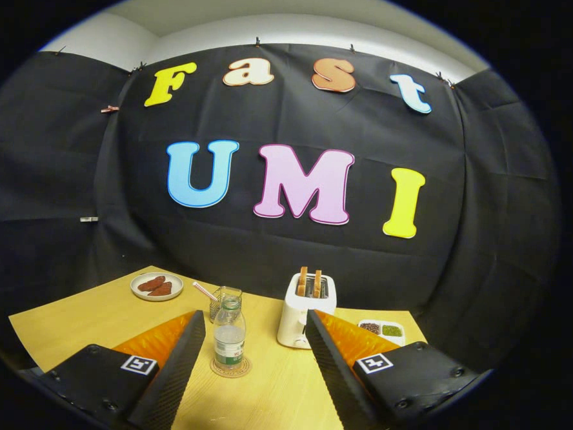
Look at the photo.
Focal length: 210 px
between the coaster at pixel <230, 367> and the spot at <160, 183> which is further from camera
The spot at <160, 183>.
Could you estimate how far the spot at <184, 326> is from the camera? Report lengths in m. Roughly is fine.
0.10 metres.
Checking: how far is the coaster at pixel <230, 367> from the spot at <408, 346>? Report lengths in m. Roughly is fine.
0.40 metres.
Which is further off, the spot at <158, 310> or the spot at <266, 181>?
The spot at <266, 181>.
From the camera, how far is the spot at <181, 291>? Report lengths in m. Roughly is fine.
0.65 metres.
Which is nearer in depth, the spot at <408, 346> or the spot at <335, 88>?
The spot at <408, 346>.
